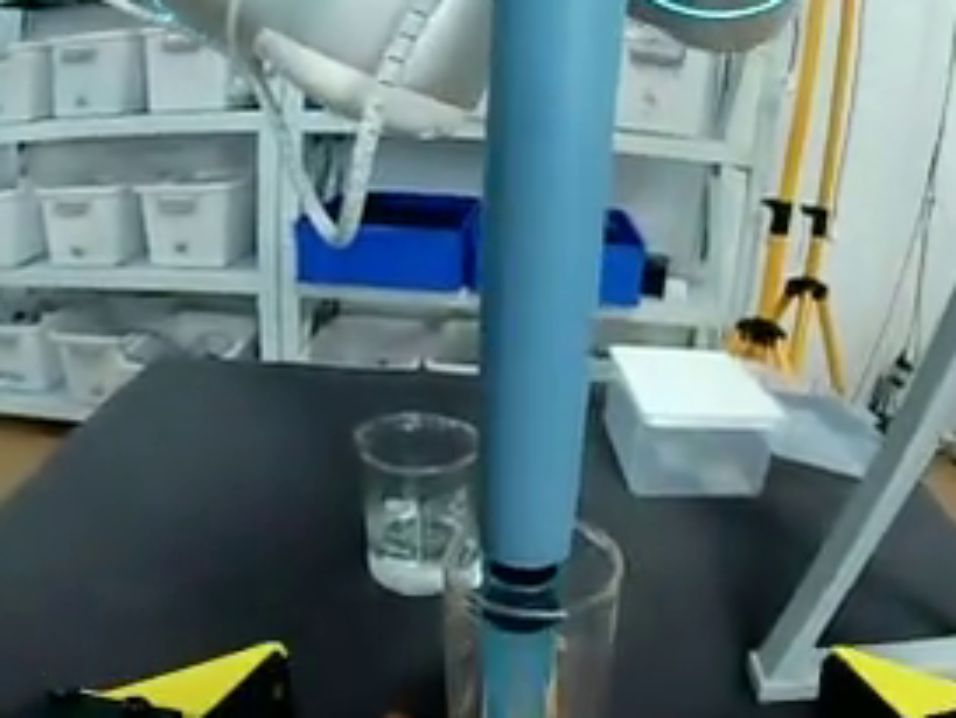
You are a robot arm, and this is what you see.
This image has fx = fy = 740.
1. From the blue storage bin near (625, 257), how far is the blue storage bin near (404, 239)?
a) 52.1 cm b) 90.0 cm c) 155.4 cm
a
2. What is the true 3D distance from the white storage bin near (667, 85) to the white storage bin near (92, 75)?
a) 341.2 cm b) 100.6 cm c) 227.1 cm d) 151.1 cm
d
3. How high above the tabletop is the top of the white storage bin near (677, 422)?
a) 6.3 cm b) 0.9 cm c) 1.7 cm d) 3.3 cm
a
